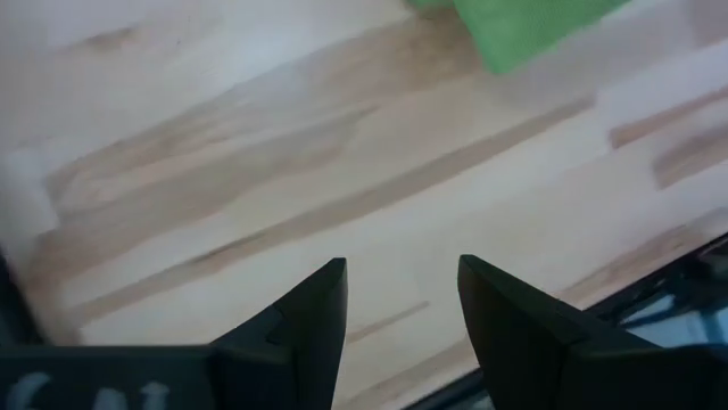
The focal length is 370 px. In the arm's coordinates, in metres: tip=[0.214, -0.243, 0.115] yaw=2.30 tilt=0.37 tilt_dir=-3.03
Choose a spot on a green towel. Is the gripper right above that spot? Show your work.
Green towel: pixel (516, 27)
Where the gripper would land: (340, 230)
Offset right in the picture ≈ 0.104 m
Offset up in the picture ≈ 0.123 m
Picture right, in the arm's axes = (cos(yaw), sin(yaw)) = (cos(2.30), sin(2.30)) = (-0.666, 0.746)
Picture up, in the arm's axes = (-sin(yaw), cos(yaw)) = (-0.746, -0.666)
Move = offset right * picture right + offset up * picture up = 0.104 * (-0.666, 0.746) + 0.123 * (-0.746, -0.666) = (-0.161, -0.004) m
Goal = tip + move = (0.214, -0.243) + (-0.161, -0.004) = (0.053, -0.247) m
Distance to move = sqrt((-0.161)^2 + (-0.004)^2) = 0.161 m
Lined up (within 0.02 m)? 0.161 >= 0.02, so no
